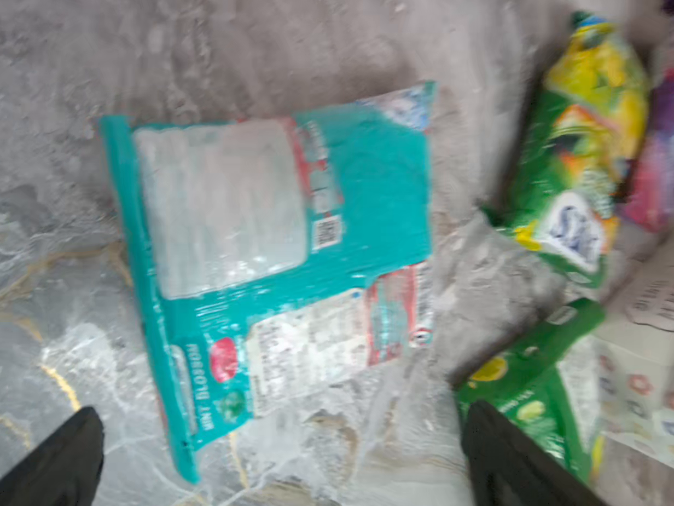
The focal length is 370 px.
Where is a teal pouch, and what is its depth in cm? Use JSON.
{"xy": [276, 213], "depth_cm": 14.0}
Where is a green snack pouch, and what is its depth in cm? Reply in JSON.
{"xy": [586, 129], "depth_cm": 21.5}
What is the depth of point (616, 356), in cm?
29.2
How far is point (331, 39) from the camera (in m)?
0.174
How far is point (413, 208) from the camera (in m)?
0.163
